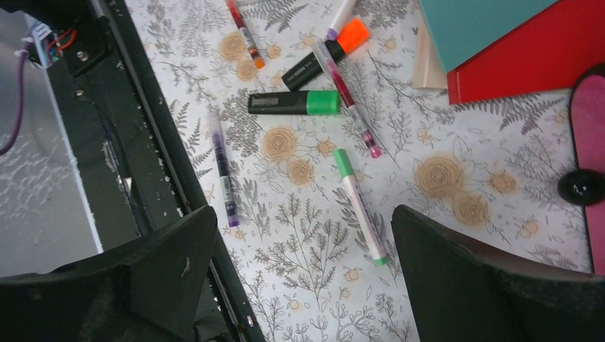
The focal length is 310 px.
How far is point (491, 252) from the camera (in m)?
0.087
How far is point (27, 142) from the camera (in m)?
0.456
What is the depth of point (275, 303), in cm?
32.2
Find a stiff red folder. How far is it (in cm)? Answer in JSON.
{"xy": [536, 60], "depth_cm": 26.8}
